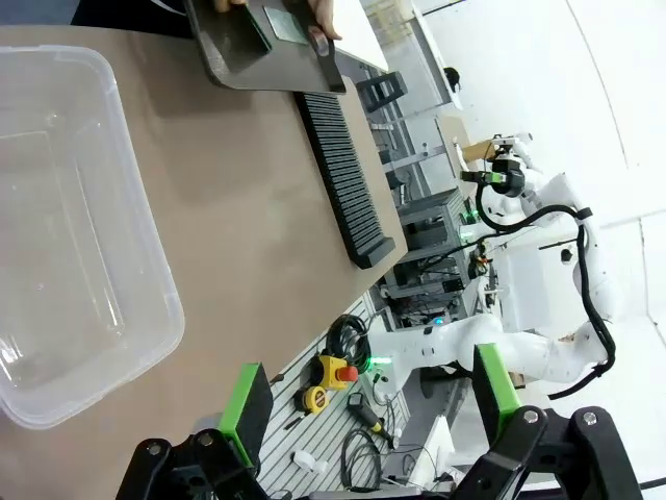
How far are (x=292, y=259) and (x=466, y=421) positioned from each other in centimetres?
368.6

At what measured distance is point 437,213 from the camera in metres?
2.56

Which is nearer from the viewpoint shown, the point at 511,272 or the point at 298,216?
the point at 298,216

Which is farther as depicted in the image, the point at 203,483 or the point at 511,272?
the point at 511,272

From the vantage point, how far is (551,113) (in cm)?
321.9

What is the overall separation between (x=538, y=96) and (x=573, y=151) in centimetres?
67.4

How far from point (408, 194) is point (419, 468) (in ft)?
8.74

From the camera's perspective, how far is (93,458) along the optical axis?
30.9 cm

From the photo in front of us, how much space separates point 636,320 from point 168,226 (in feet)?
15.94

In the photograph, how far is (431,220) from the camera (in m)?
2.74

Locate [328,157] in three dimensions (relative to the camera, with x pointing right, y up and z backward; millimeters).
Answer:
(-10, 227, -855)

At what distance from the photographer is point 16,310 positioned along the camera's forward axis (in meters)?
0.28

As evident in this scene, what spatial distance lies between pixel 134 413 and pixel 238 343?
7.89 inches

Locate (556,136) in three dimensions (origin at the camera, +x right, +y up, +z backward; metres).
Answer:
(2.297, 1.220, -3.283)

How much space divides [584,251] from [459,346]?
1.383 feet

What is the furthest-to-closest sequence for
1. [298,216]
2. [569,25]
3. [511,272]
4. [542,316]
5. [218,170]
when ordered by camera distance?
[569,25] > [511,272] > [542,316] > [298,216] > [218,170]

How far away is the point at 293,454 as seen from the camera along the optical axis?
767mm

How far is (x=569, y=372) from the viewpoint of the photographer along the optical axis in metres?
0.80

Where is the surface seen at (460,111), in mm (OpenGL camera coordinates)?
(1341, 1509, -3623)

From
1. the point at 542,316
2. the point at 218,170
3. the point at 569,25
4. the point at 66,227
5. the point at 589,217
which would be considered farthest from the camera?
the point at 569,25

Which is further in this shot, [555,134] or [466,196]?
[555,134]

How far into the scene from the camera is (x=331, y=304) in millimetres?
779

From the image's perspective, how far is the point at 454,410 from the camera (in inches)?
150.82
